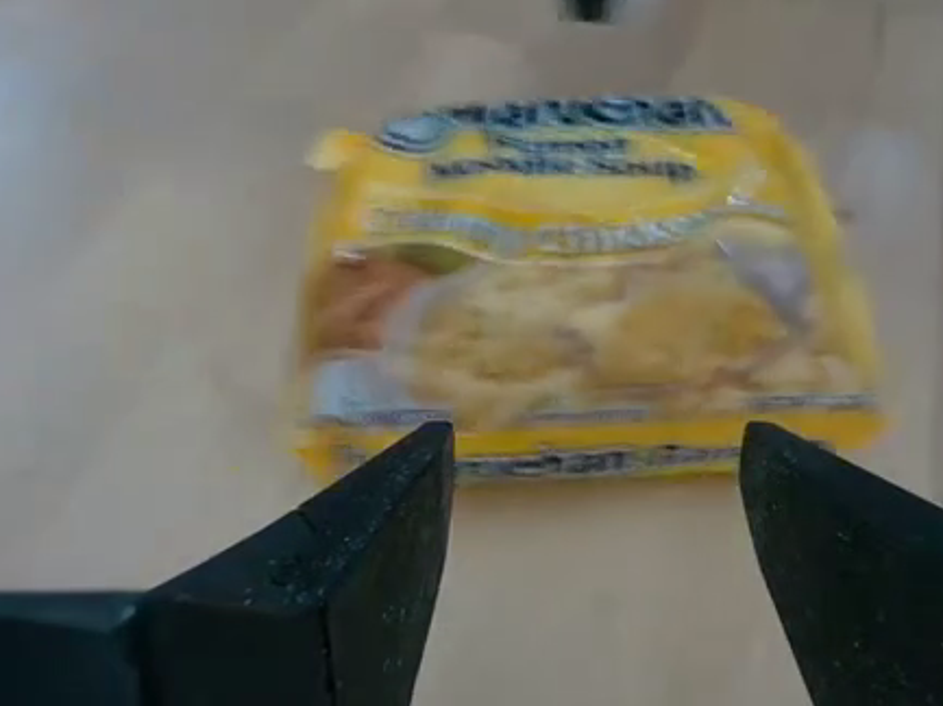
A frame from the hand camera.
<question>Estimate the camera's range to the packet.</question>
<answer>16.2 cm.</answer>
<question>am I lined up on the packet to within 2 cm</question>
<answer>Yes.</answer>
